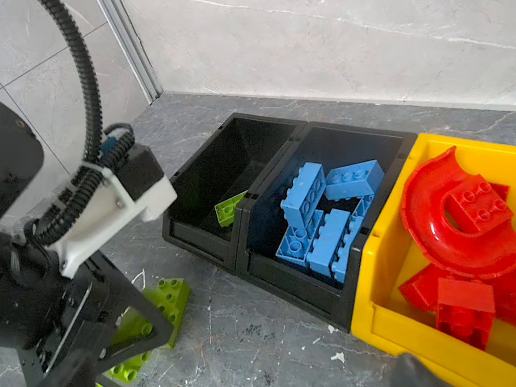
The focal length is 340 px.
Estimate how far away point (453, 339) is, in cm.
23.0
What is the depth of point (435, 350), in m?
0.233
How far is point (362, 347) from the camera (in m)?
0.287
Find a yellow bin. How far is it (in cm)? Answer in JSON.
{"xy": [515, 376], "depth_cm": 20.8}
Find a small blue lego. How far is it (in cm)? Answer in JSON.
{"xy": [334, 226], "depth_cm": 34.1}
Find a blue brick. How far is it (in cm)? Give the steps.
Position in the image: (307, 188)
Edge pixels: (288, 224), (319, 164)
Apparent size = sqrt((319 - 288)^2 + (224 - 164)^2) = 68 px
Actual size ≈ 7.1 cm
Depth = focal length * actual size / apparent size = 340 * 7.1 / 68 = 35.5 cm
